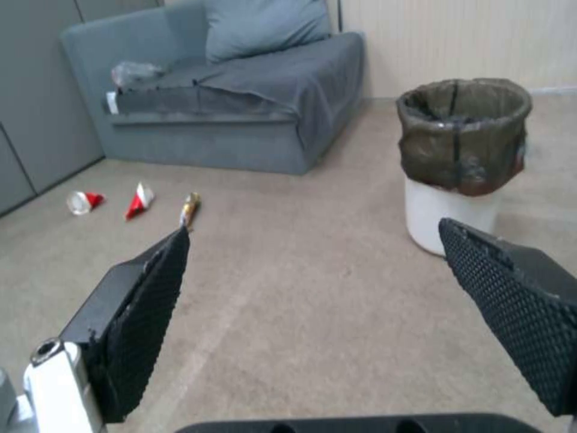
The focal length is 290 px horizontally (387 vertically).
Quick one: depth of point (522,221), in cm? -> About 77 cm.
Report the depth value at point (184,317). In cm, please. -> About 72 cm.
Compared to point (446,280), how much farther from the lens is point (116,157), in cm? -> About 116 cm.
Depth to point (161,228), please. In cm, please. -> About 109 cm.
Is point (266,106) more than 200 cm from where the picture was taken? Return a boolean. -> False
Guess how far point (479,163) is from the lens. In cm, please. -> About 58 cm.
